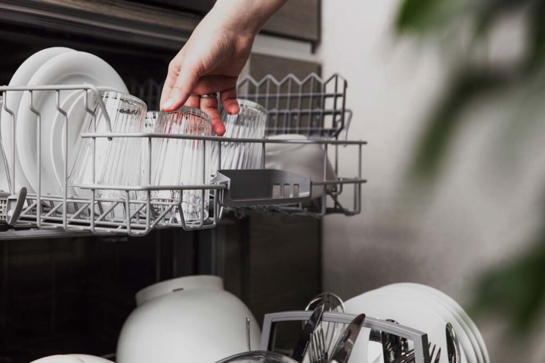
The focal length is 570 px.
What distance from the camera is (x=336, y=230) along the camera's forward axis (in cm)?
113

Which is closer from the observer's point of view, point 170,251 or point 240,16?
point 240,16

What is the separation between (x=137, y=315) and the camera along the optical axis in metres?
0.71

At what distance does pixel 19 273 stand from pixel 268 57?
539mm

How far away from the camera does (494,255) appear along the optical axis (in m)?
0.94

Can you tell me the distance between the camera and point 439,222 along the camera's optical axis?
3.32 feet

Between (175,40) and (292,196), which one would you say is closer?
(292,196)

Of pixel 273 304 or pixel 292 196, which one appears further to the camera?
pixel 273 304

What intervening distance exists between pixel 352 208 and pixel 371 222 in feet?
0.16

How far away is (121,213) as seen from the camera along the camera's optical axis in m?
0.59

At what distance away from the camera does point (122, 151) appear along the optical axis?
532mm

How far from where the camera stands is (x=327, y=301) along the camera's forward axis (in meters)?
0.80

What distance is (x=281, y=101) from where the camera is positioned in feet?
3.50

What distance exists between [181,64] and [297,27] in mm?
461

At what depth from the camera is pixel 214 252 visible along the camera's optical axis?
3.10ft

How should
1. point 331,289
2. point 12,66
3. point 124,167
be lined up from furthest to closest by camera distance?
1. point 331,289
2. point 12,66
3. point 124,167

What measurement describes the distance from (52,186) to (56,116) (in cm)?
8

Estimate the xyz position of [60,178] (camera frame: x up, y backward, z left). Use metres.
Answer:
(0.00, -0.59, 0.22)

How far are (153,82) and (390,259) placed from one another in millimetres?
540

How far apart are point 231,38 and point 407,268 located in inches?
23.6

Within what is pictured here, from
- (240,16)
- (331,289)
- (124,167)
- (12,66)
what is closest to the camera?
(124,167)

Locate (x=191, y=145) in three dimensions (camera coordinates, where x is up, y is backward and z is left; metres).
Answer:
(0.04, -0.56, 0.08)

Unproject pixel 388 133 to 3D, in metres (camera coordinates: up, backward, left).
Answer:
(0.09, -1.06, -0.22)
